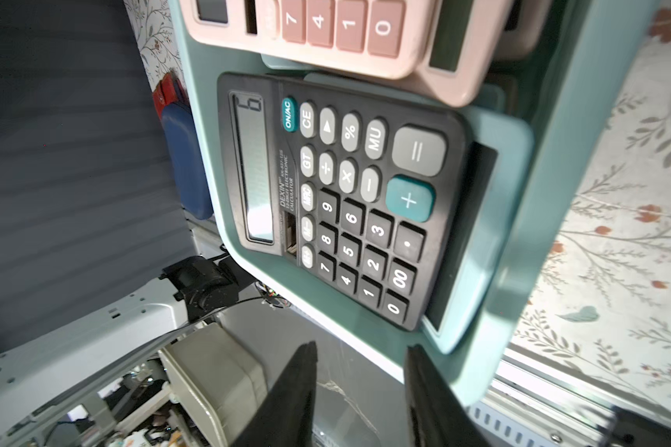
- the black calculator located at (344, 165) relative to the jaws, all three axes please
- left by 1.1 cm, up by 4.5 cm, forward by 7.3 cm
- How much farther forward along the tool axis is the pink calculator located at (409, 32) than the fingertips?
- roughly 5.6 cm
- Am I to the right of the pink calculator located at (409, 32), meaning I should slide left? Yes or no?
- no
